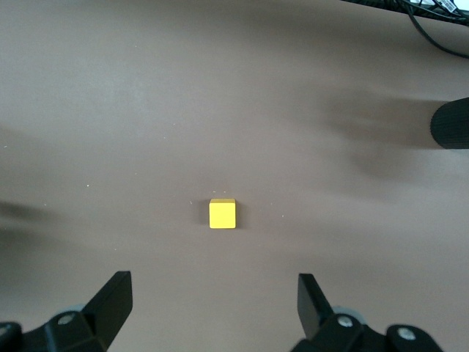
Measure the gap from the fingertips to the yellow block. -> 37.8 cm.
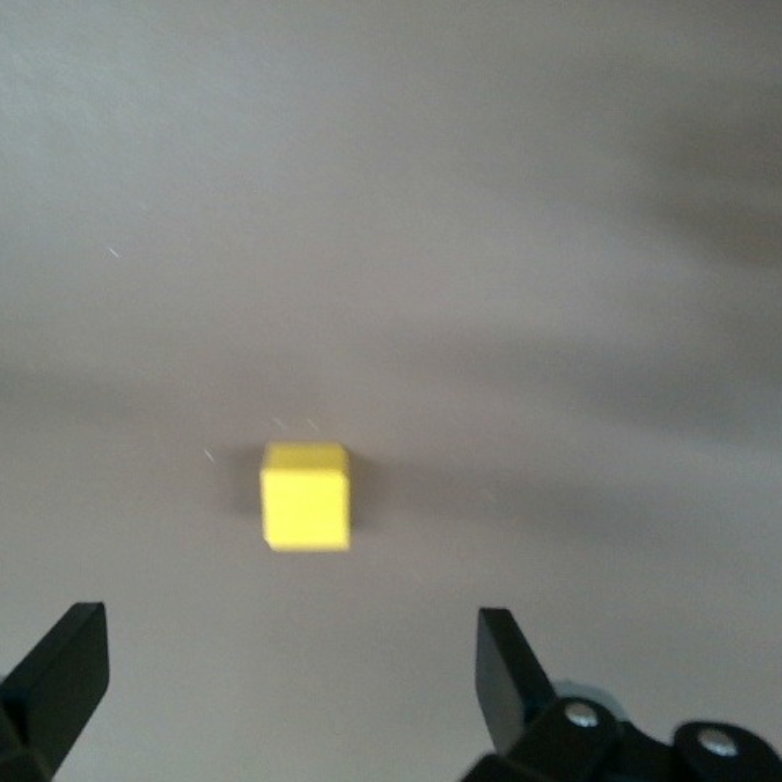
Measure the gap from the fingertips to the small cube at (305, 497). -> 21.5 cm.
